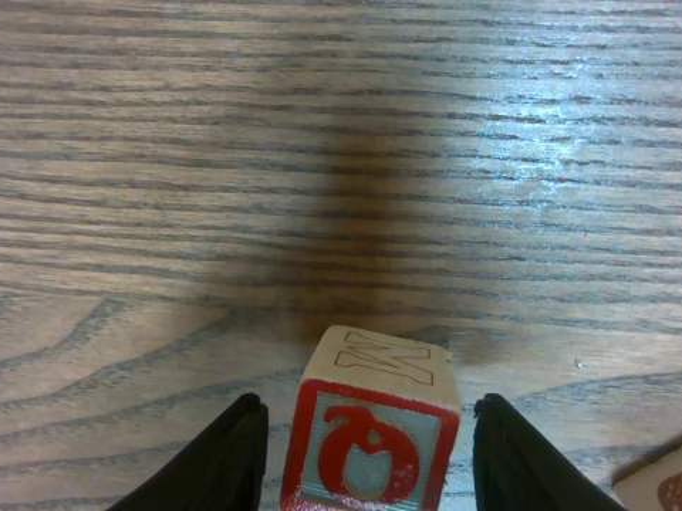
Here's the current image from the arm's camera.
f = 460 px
The camera is separated from the surface at (24, 189) by 120 millimeters.
The distance from the camera to the surface at (6, 202) is 121 millimeters.
From the surface at (198, 195) to the surface at (6, 202) it is 52 millimeters.
The surface at (60, 297) sits 123 millimeters from the camera.
From the viewpoint of this photo, the surface at (30, 476) is 134 millimeters away.
Between the surface at (24, 189) and the surface at (60, 297), the distance is 29 millimeters.
The surface at (198, 195) appears at a camera distance of 113 millimeters.
